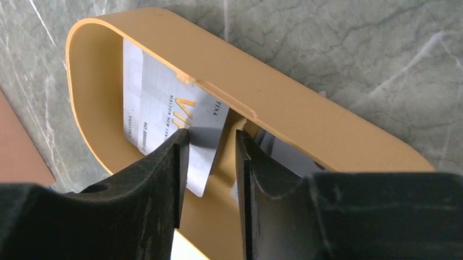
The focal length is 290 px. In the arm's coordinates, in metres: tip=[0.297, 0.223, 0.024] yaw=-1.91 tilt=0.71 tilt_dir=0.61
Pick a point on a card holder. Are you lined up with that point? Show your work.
Card holder: pixel (273, 103)
Where the gripper would land if it went straight down: (212, 137)
Gap right in the picture ≈ 0.039 m
Gap up in the picture ≈ 0.038 m
Picture right, in the arm's axes = (cos(yaw), sin(yaw)) = (cos(-1.91), sin(-1.91)) = (-0.333, -0.943)
Picture up, in the arm's axes = (-sin(yaw), cos(yaw)) = (0.943, -0.333)
Move = gap right · picture right + gap up · picture up = 0.039 · (-0.333, -0.943) + 0.038 · (0.943, -0.333) = (0.023, -0.049) m
Target = tip + move = (0.297, 0.223) + (0.023, -0.049) = (0.320, 0.174) m
Length of the move = √(0.023² + (-0.049)²) = 0.054 m
Lined up (within 0.02 m)? 0.054 ≥ 0.02, so no
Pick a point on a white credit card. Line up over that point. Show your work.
White credit card: pixel (176, 106)
Where the gripper would land if it went straight down: (212, 137)
Gap right in the picture ≈ -0.017 m
Gap up in the picture ≈ 0.016 m
Picture right, in the arm's axes = (cos(yaw), sin(yaw)) = (cos(-1.91), sin(-1.91)) = (-0.333, -0.943)
Picture up, in the arm's axes = (-sin(yaw), cos(yaw)) = (0.943, -0.333)
Move = gap right · picture right + gap up · picture up = -0.017 · (-0.333, -0.943) + 0.016 · (0.943, -0.333) = (0.021, 0.011) m
Target = tip + move = (0.297, 0.223) + (0.021, 0.011) = (0.318, 0.234) m
Length of the move = √(0.021² + 0.011²) = 0.024 m
Lined up to begin with (within 0.02 m)? 0.024 ≥ 0.02, so no
